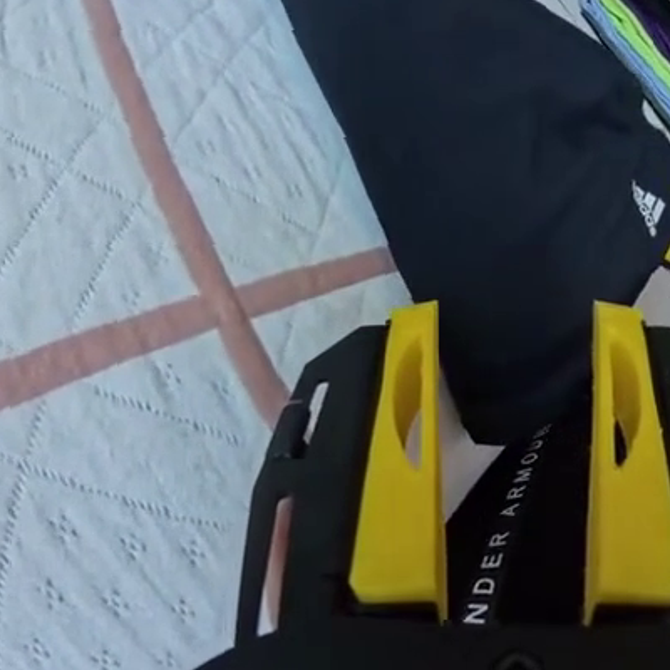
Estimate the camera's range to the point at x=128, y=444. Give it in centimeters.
That's 18.1 cm.
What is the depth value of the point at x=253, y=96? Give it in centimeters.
Its depth is about 26.4 cm.
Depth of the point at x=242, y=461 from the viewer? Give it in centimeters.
Maybe 20.3 cm.
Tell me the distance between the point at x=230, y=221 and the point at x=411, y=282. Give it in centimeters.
10.3 cm or so.
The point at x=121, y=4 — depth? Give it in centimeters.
Roughly 23.4 cm.
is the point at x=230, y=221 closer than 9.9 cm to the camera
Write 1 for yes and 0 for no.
0
